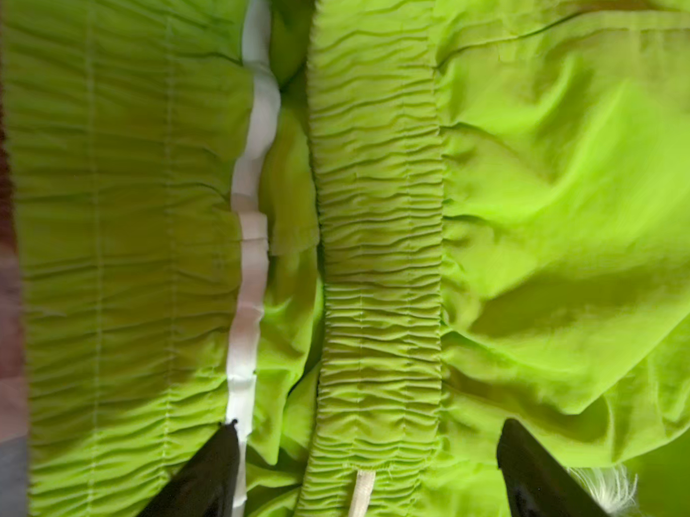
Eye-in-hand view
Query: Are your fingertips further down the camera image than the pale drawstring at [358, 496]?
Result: No.
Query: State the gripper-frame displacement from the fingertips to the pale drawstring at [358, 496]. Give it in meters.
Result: Estimate: 0.003 m left, 0.046 m down and 0.013 m forward.
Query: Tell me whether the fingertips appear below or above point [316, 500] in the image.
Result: In the image, the fingertips are above point [316, 500].
